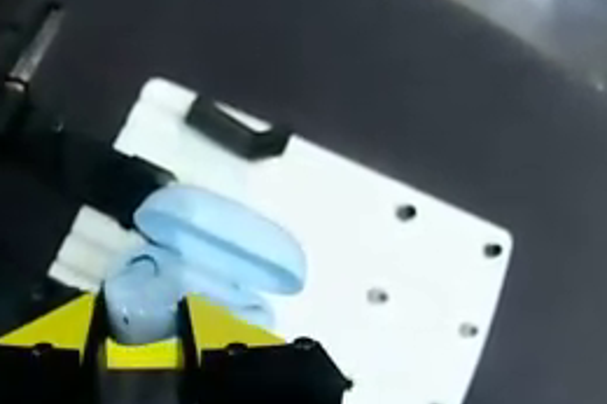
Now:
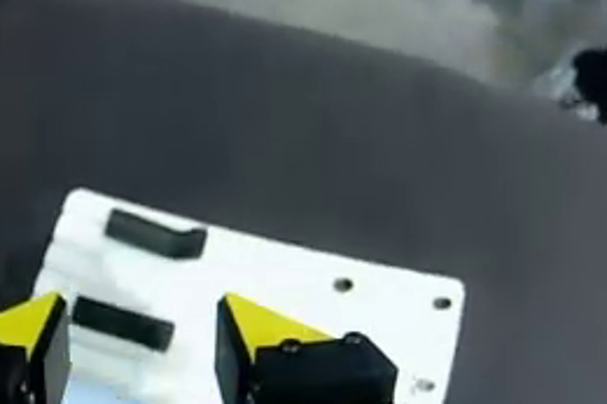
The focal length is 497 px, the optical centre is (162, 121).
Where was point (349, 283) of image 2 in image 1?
[412, 211]
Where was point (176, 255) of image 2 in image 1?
[253, 153]
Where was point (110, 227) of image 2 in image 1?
[191, 115]
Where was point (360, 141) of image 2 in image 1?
[431, 80]
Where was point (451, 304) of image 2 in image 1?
[501, 253]
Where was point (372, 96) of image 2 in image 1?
[444, 42]
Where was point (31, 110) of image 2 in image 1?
[114, 0]
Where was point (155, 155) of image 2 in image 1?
[236, 58]
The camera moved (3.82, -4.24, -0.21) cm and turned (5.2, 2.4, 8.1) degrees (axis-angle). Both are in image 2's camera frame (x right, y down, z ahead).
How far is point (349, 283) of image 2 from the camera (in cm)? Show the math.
In image 1: (412, 211)
Lens distortion: too large to triangulate
Estimated depth ≈ 30.0 cm
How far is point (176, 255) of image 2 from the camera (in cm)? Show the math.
In image 1: (253, 153)
Lens distortion: small
With the camera's turn undone = (253, 153) rotated by (-5.2, -2.4, -8.1) degrees = (239, 186)
Parallax in y = 186 − 255 = -69 px
Pixels from centre = 186 − 121 = 65 px
Depth = (focal length × move down − pixels from centre × move ahead) ÷ parallax = (497 × (-4.24) − 65 × (-0.21)) ÷ (-69) = (-2107.28 − (-13.65)) ÷ (-69) = -2093.63 ÷ (-69) = 30.3 cm
